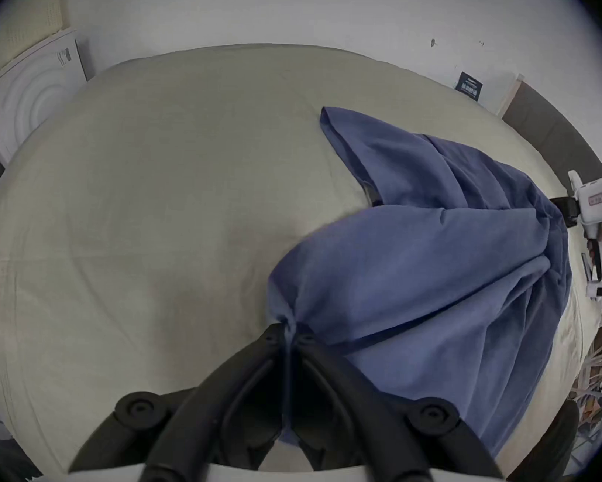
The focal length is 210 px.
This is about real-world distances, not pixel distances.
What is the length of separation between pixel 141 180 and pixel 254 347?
0.166m

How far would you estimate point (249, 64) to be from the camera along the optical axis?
33.9 cm

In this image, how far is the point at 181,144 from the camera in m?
0.169

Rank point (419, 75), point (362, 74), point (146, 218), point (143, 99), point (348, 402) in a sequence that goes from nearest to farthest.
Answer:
point (348, 402), point (146, 218), point (143, 99), point (362, 74), point (419, 75)

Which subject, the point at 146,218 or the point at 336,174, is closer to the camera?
the point at 146,218

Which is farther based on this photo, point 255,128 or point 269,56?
point 269,56

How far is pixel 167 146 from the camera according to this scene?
0.166 metres

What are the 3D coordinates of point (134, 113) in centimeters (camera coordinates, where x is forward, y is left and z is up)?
(20.3, 24.2, 18.8)

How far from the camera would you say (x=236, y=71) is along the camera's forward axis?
30.3 centimetres

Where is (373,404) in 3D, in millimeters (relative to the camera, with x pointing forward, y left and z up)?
(51, -24, -52)

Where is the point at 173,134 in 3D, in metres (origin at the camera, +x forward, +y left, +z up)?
(0.177, 0.135, 0.114)

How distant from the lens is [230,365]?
0.071m

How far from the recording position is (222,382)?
2.34 inches

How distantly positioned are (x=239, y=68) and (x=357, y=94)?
0.784 ft

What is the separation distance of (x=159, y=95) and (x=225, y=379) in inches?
15.51

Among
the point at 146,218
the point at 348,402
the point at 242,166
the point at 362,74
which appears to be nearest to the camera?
the point at 348,402

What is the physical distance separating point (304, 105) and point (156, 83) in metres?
0.326

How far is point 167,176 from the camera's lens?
148 mm

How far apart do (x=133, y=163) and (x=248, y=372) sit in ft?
0.685

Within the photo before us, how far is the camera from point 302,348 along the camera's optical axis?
0.086 m

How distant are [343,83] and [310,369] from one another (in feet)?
1.391

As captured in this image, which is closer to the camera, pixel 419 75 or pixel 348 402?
pixel 348 402

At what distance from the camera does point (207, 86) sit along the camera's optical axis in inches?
9.89
